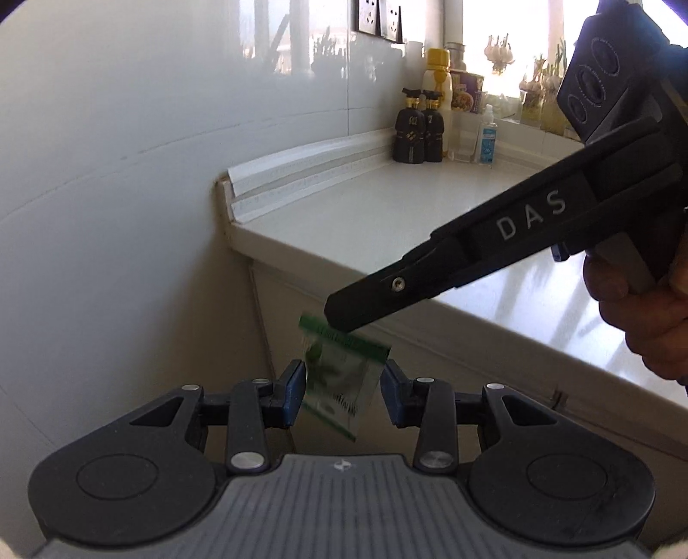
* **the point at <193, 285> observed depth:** 32cm
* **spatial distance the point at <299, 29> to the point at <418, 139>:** 30cm
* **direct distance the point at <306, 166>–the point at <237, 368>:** 30cm
